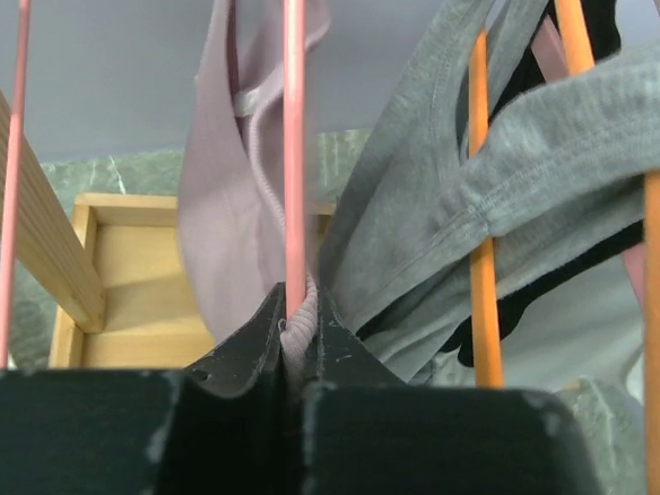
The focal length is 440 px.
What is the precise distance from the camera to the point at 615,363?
0.271 meters

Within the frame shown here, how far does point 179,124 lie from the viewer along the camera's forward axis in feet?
1.755

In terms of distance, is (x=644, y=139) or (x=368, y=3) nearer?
(x=644, y=139)

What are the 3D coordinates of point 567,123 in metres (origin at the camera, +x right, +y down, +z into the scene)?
(0.061, -0.032, 0.113)

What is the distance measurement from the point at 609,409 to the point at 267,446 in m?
0.681

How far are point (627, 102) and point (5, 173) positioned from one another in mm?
243

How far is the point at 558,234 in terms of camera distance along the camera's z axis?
0.461 ft

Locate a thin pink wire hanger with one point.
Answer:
(294, 105)

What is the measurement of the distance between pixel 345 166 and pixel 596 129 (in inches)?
21.16

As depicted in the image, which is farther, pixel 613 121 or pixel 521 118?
pixel 521 118

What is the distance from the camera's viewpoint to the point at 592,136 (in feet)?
0.355

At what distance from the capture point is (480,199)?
144 millimetres

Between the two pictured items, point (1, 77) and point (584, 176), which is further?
point (1, 77)

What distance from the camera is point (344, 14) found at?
1.550 ft

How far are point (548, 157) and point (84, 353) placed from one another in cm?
46.3

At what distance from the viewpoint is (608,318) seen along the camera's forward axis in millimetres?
274

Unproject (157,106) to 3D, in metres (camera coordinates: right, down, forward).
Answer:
(-0.197, -0.161, 0.498)

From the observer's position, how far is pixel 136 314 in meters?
0.469
